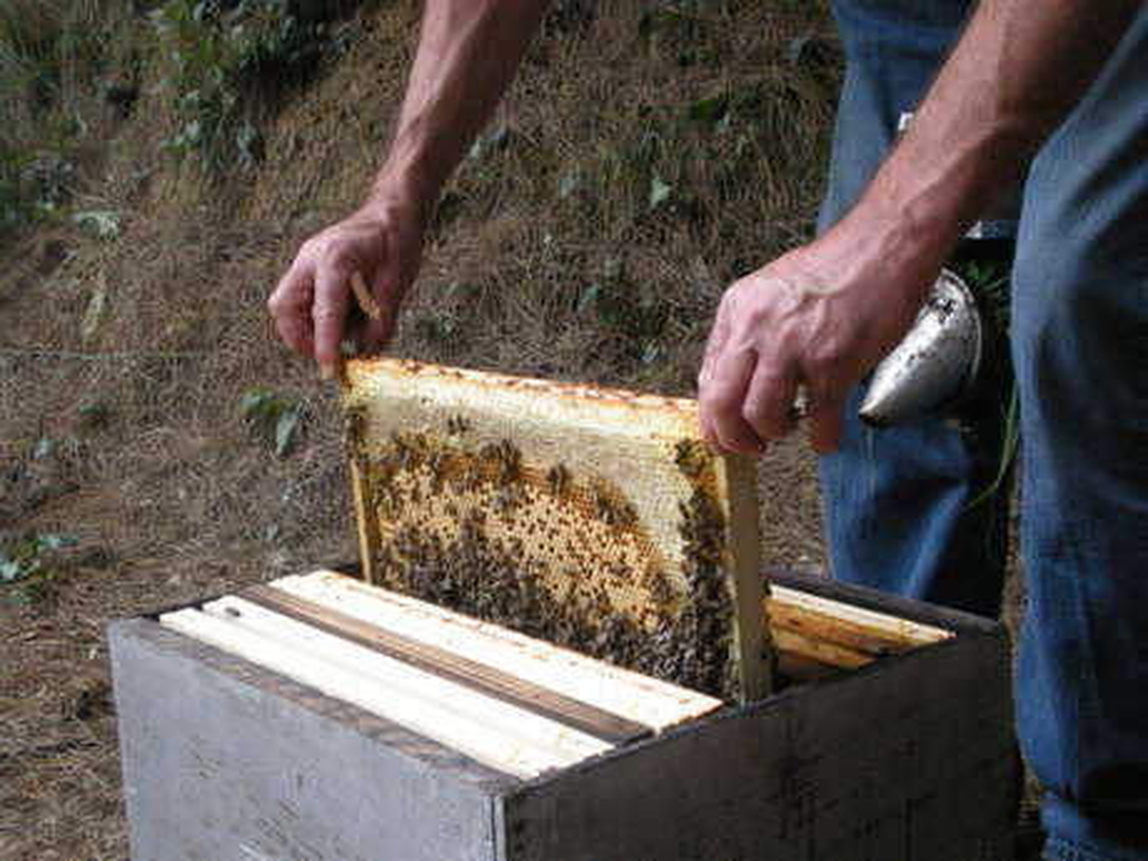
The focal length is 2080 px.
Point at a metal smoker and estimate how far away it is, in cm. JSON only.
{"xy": [929, 358], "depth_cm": 172.5}
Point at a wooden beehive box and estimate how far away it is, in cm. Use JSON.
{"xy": [545, 717], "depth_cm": 136.1}
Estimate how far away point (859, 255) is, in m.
1.345
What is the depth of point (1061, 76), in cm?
135.2
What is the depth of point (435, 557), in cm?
163.3
